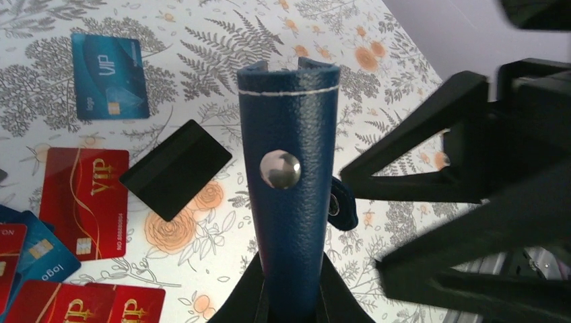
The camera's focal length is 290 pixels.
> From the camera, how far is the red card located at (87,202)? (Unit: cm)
Around 21.6 cm
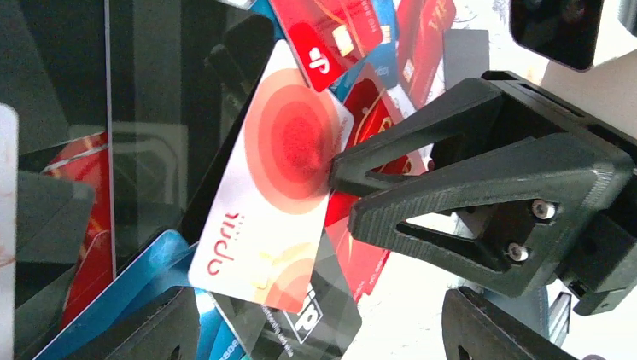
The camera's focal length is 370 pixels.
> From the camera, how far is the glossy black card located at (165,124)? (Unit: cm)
Around 10.1 cm
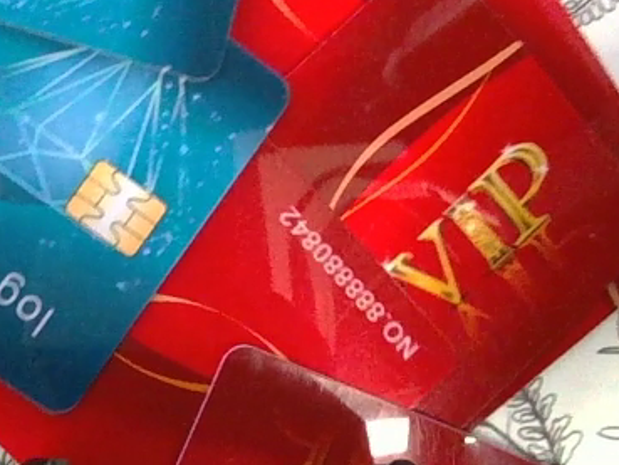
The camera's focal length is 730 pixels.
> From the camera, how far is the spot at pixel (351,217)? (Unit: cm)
Around 10.2 cm
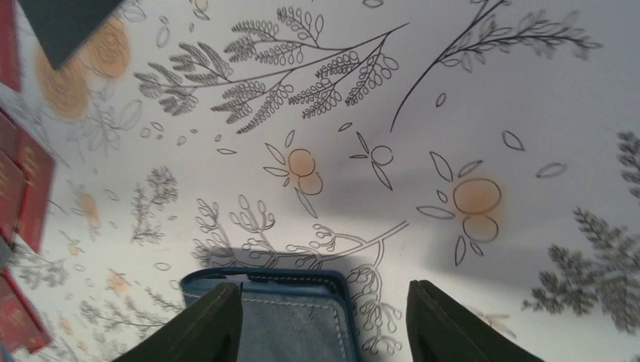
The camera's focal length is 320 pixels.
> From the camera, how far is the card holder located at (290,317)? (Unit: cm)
Around 12.3 cm
